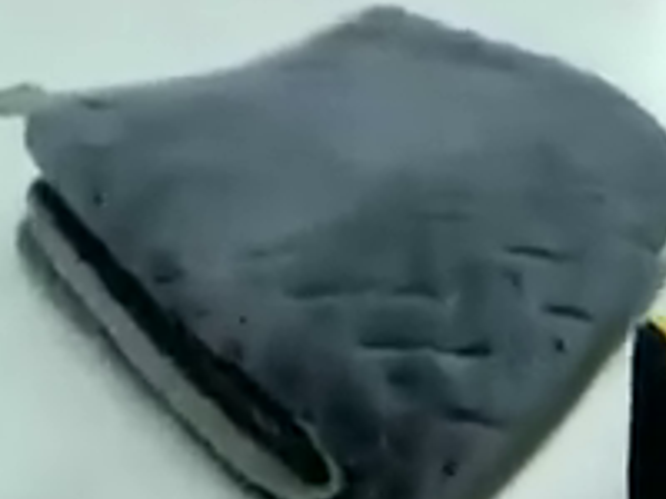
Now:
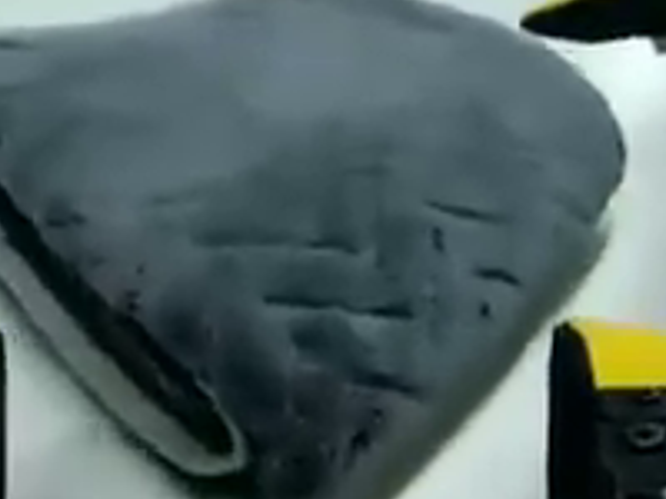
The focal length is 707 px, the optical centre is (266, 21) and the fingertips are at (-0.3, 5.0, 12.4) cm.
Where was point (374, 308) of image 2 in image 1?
[458, 348]
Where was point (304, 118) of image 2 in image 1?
[384, 167]
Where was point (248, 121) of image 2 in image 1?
[331, 173]
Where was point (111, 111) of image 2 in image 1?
[204, 168]
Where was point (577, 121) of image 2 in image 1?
[641, 157]
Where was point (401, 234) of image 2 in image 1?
[479, 277]
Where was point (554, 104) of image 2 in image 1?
[618, 142]
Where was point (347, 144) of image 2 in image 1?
[426, 192]
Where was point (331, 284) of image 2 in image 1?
[420, 327]
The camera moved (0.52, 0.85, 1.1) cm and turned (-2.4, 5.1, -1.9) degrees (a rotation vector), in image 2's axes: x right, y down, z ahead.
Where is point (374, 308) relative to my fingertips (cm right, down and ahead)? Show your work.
Match in image 1: (458, 348)
Lens distortion: too large to triangulate
Depth ~ 13.4 cm
Right of the camera ~ 2.2 cm
Down from the camera ~ 5.8 cm
Offset = (right, down, depth) - fingertips = (2.2, 5.8, 13.4) - (-0.3, 5.0, 12.4) = (2.5, 0.8, 1.0) cm
Would the fingertips close on that exact spot? maybe
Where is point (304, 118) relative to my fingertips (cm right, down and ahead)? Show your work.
Match in image 1: (384, 167)
Lens distortion: too large to triangulate
Depth ~ 18.5 cm
Right of the camera = (x - centre x) * depth / focal length = (304 - 266) * 18.5 / 707 = 1.0 cm
Down from the camera = (y - centre y) * depth / focal length = (118 - 21) * 18.5 / 707 = 2.5 cm
Offset = (right, down, depth) - fingertips = (1.0, 2.5, 18.5) - (-0.3, 5.0, 12.4) = (1.3, -2.5, 6.1) cm
Would the fingertips close on that exact spot? no
